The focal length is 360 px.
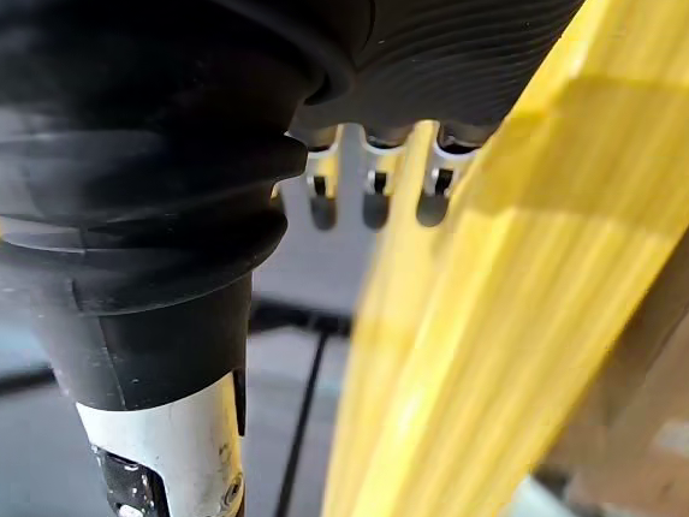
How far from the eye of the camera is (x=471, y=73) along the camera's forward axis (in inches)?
2.91

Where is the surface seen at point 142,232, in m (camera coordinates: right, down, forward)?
(-0.029, -0.004, 0.052)

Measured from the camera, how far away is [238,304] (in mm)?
72

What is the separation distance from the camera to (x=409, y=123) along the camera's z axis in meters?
0.092

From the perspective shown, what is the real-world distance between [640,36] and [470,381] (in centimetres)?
17.0

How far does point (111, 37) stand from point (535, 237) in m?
0.164

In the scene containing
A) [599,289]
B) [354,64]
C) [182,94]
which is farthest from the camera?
[599,289]

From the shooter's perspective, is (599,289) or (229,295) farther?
(599,289)

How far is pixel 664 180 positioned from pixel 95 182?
19.7 centimetres

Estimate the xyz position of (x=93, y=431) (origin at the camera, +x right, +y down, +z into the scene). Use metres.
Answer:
(-0.053, 0.036, 0.073)

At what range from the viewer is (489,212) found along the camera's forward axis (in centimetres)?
15.6

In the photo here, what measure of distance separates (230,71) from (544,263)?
16.3 cm

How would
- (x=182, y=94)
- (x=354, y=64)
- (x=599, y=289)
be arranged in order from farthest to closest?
(x=599, y=289), (x=354, y=64), (x=182, y=94)

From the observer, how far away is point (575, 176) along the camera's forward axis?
150 mm

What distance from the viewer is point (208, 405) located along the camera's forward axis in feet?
0.248

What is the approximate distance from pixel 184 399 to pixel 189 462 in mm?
18

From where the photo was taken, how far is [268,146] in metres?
0.058

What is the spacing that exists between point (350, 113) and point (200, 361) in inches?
2.52

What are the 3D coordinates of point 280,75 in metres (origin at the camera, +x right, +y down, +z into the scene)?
(-0.010, -0.028, 0.055)

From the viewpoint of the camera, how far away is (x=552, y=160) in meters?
0.146

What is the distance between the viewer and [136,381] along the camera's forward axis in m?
0.065

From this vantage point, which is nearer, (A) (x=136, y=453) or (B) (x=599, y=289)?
(A) (x=136, y=453)
